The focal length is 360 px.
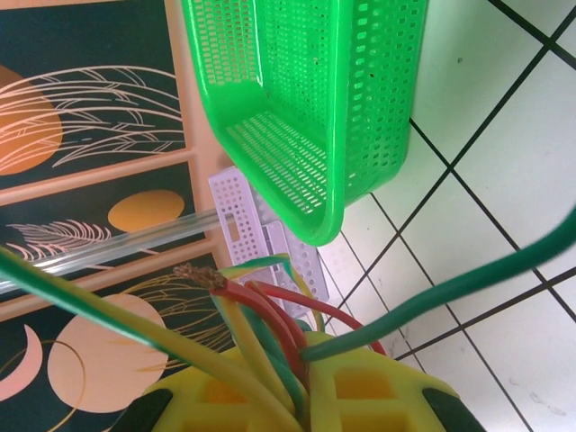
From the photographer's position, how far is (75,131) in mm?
608

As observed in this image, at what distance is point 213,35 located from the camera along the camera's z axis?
48.5 centimetres

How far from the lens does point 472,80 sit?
22.7cm

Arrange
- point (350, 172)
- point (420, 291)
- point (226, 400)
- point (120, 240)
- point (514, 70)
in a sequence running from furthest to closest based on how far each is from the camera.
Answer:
1. point (120, 240)
2. point (420, 291)
3. point (350, 172)
4. point (514, 70)
5. point (226, 400)

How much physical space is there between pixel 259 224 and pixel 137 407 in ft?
1.460

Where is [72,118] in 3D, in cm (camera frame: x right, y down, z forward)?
(-35.8, -16.8, 58.5)

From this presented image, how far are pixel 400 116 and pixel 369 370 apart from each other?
23.8 cm

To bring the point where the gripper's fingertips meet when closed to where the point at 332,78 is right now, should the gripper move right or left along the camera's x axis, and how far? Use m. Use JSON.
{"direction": "right", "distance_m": 0.023}

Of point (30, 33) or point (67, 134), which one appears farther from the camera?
point (67, 134)

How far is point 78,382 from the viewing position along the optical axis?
2.479 feet

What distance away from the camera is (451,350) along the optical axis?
0.328m

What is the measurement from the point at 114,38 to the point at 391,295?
1.700ft

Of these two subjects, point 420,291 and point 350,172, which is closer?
point 350,172

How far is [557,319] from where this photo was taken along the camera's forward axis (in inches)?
8.77

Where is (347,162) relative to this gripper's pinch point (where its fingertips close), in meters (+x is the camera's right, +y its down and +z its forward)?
(0.040, -0.074, 0.156)

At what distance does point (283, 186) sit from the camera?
371 mm

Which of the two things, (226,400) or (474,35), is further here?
(474,35)

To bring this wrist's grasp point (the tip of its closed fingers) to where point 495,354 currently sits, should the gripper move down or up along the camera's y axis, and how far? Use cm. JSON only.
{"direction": "down", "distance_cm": 7.2}

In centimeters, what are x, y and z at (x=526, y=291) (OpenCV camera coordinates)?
(16.1, 4.8, 23.8)

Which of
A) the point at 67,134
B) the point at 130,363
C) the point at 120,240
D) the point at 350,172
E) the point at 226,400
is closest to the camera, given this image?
the point at 226,400

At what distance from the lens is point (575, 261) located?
7.99 inches

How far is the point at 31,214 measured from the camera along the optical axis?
720 mm

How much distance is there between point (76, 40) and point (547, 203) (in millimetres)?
584

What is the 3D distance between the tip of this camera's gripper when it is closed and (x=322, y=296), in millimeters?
477

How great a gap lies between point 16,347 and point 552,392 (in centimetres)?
95.3

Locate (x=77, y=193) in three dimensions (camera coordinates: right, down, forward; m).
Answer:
(-0.432, -0.053, 0.726)

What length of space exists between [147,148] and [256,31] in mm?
343
